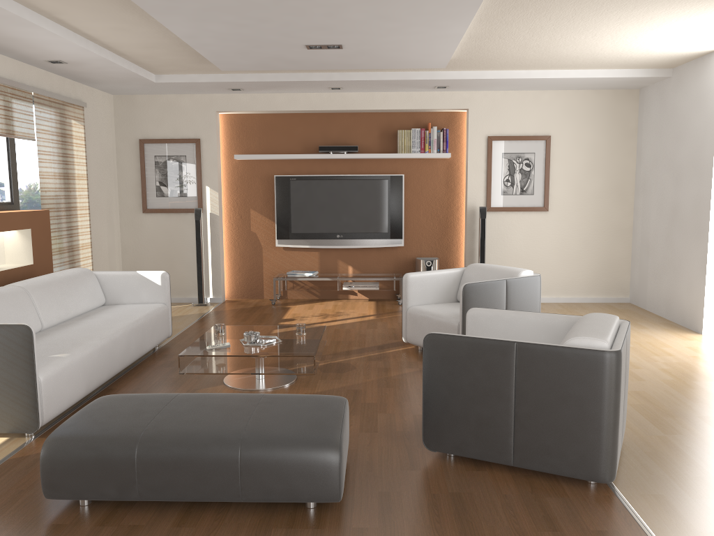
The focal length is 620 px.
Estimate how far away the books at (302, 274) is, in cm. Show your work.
Edges: (286, 273), (318, 274)
Real span: about 39.3 cm
Apparent span = sqrt((318 - 286)^2 + (274 - 273)^2) = 32 px
Depth = focal length * real span / apparent span = 620 * 39.3 / 32 = 761.4 cm
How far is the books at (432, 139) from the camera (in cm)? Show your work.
Edges: (431, 128), (430, 153)
Real span: about 30.2 cm
Apparent span = sqrt((431 - 430)^2 + (153 - 128)^2) = 25 px
Depth = focal length * real span / apparent span = 620 * 30.2 / 25 = 749.0 cm
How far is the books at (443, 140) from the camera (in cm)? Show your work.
Edges: (443, 128), (443, 153)
Real span: about 30.1 cm
Apparent span = 153 - 128 = 25 px
Depth = focal length * real span / apparent span = 620 * 30.1 / 25 = 746.5 cm
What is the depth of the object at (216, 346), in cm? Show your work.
Edges: (206, 348), (230, 344)
Real span: about 16.8 cm
Apparent span = sqrt((230 - 206)^2 + (348 - 344)^2) = 24 px
Depth = focal length * real span / apparent span = 620 * 16.8 / 24 = 434.0 cm
